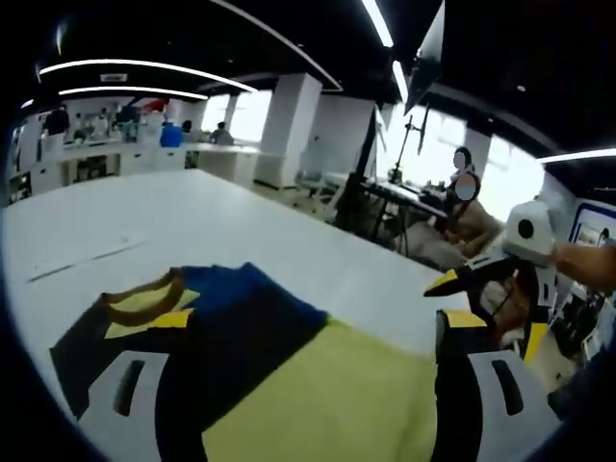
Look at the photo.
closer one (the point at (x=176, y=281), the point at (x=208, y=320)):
the point at (x=208, y=320)
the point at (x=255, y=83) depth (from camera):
4.05 meters
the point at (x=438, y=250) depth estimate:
1.37 meters
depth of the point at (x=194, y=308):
0.19 meters
